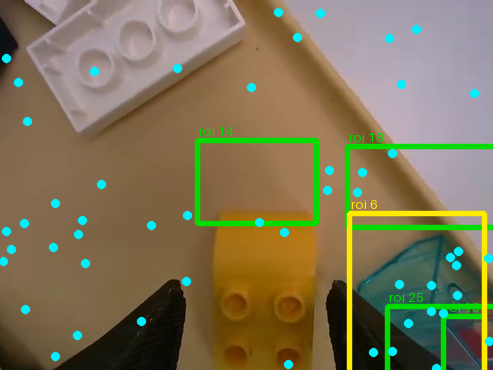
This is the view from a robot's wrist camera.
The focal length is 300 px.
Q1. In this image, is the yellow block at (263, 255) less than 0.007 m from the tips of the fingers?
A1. No

